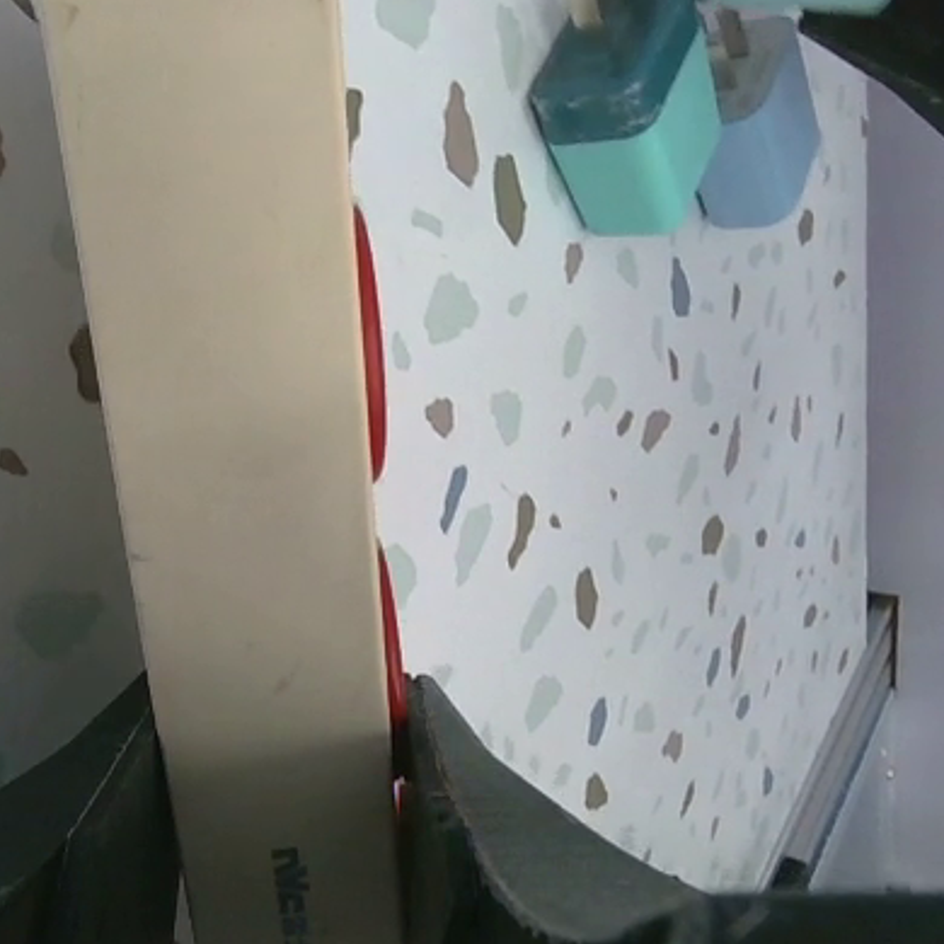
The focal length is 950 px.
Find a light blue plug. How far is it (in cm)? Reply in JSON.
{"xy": [756, 177], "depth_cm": 27.5}
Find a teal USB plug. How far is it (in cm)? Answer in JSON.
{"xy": [623, 98], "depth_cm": 20.7}
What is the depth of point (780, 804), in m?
0.484
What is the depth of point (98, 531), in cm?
14.8
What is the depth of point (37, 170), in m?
0.131
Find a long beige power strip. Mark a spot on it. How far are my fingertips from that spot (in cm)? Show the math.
Where the fingertips would meet: at (292, 686), depth ≈ 14.8 cm
Long beige power strip: at (197, 73), depth ≈ 9.0 cm
Forward = object depth - fingertip depth = 9.0 - 14.8 = -5.8 cm
Right of the fingertips ≈ -0.6 cm
Down from the fingertips ≈ -6.8 cm
Straight-line distance = √(forward² + right² + down²) = √((-5.8)² + (-0.6)² + (-6.8)²) = 9.0 cm
